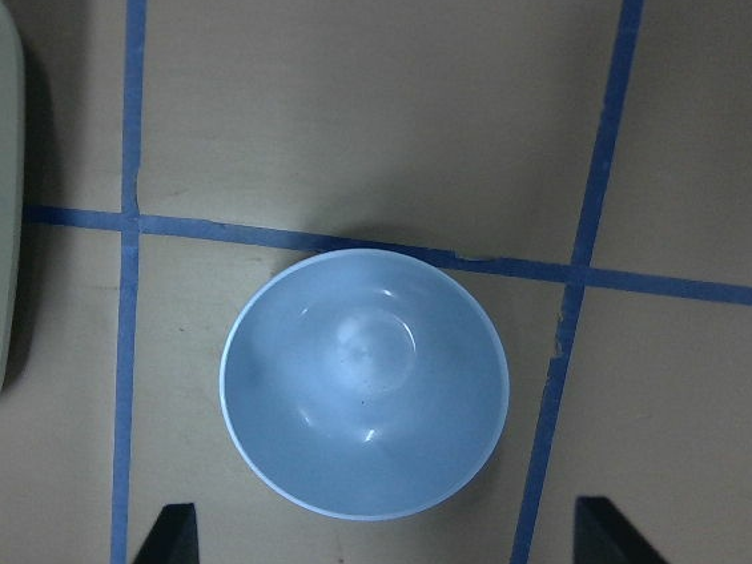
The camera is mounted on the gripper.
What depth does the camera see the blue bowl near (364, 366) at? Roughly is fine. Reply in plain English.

The estimated depth of the blue bowl near (364, 366) from the camera is 34 centimeters.

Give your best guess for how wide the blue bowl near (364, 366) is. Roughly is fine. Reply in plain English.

The true width of the blue bowl near (364, 366) is 13 centimeters.

